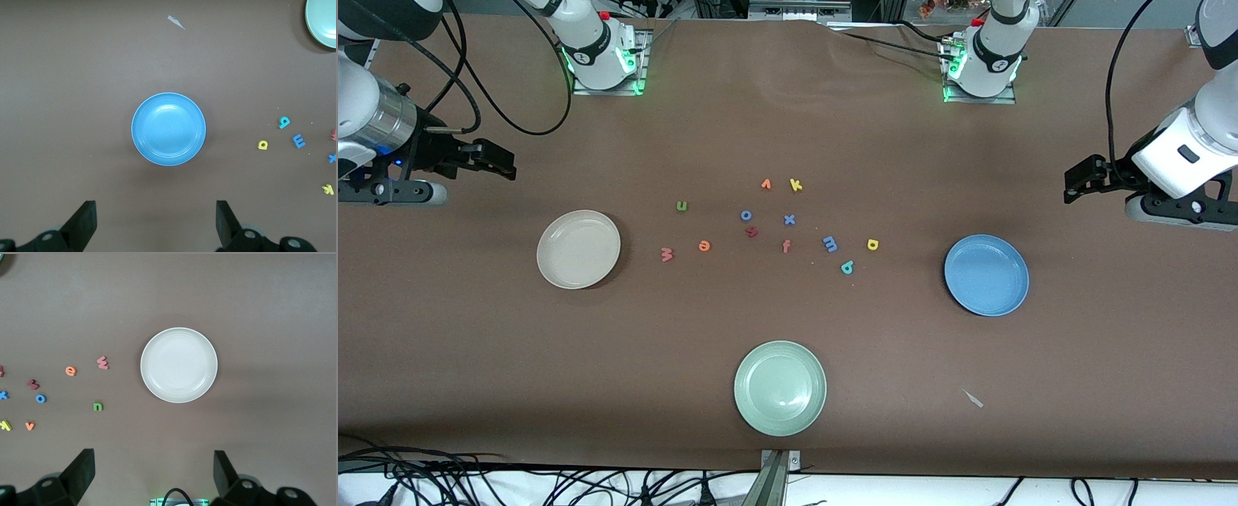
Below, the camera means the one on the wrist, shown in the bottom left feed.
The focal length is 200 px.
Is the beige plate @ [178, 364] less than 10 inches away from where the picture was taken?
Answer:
no
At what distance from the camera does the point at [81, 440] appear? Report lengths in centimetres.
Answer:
61.6 centimetres
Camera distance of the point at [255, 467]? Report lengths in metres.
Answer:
0.632 metres
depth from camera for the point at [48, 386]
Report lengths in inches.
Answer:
22.3 inches
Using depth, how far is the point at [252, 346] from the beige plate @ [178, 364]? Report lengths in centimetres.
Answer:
19.9 centimetres
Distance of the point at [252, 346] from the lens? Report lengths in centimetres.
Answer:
53.2 centimetres
